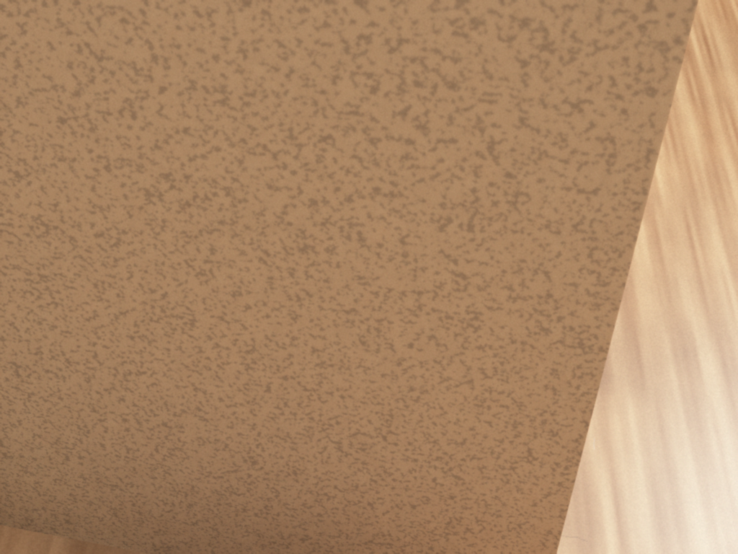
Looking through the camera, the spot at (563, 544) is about 325 millimeters away.
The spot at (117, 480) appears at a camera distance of 293 millimeters.
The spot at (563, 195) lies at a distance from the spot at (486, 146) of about 16 millimeters.
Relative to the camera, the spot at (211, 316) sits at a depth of 227 millimeters.
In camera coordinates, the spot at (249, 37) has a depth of 169 millimeters.
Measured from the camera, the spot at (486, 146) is 176 millimeters away.
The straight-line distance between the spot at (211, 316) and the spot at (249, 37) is 76 millimeters.
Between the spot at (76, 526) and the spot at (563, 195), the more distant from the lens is the spot at (76, 526).
